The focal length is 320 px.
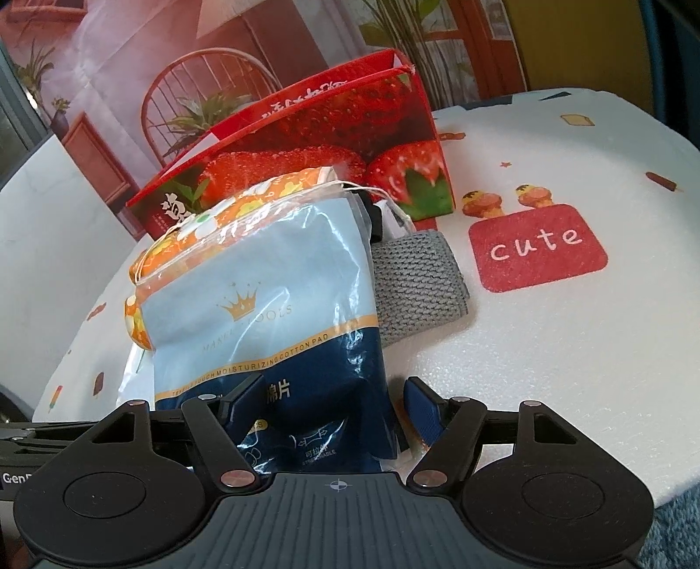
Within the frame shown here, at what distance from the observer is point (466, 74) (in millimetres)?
501

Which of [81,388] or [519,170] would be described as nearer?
[519,170]

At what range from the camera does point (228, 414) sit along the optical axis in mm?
96

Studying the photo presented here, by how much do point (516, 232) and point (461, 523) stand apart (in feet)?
0.743

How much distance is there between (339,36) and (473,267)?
594 mm

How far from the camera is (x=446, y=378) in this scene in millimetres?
170

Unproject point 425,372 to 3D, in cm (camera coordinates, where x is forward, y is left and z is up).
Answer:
(17.9, -5.1, -3.8)

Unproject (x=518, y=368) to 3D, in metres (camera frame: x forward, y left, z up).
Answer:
(0.152, -0.097, -0.033)

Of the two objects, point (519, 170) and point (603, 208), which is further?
point (519, 170)

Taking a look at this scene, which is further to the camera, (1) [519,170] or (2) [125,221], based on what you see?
(2) [125,221]

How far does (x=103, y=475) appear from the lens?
0.047 m

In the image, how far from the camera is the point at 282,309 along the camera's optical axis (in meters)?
0.150

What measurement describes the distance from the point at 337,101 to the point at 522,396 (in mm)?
220

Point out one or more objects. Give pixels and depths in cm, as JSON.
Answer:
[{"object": "table", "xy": [569, 372], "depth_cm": 13.4}, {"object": "grey knit cloth", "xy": [416, 285], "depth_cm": 18.1}]

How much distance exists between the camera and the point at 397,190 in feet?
0.830

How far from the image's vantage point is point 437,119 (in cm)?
43.3

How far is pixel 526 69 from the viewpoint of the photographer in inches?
17.67

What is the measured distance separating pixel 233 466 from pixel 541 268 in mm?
208
